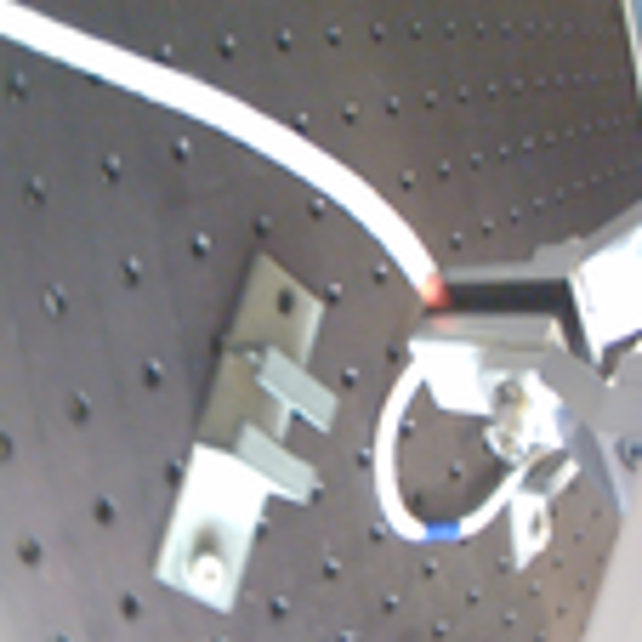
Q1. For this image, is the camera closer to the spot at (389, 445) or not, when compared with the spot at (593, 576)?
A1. yes

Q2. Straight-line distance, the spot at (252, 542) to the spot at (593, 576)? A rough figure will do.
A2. roughly 25 cm

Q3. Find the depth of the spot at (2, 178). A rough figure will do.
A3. roughly 15 cm

